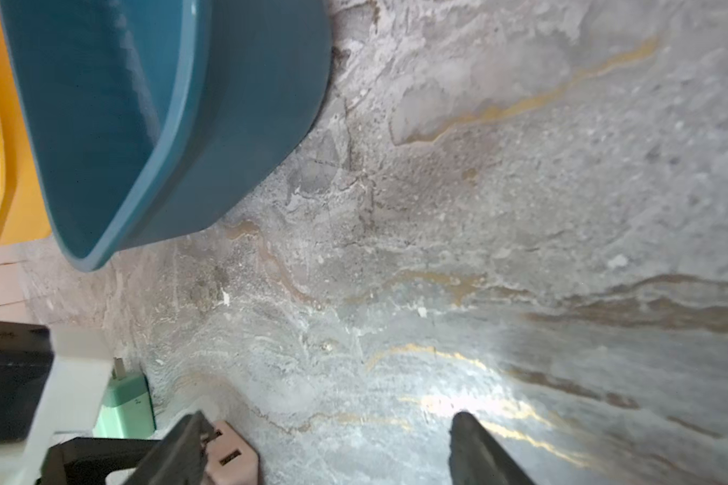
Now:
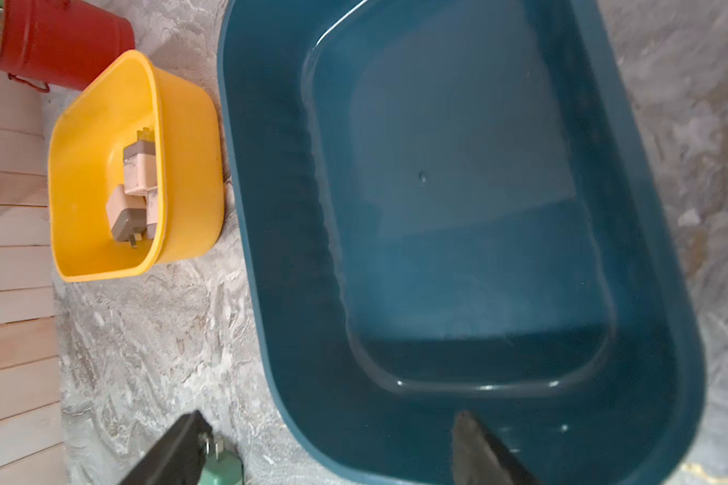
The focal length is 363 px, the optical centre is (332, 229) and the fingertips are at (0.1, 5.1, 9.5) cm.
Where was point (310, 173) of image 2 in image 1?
[109, 23]
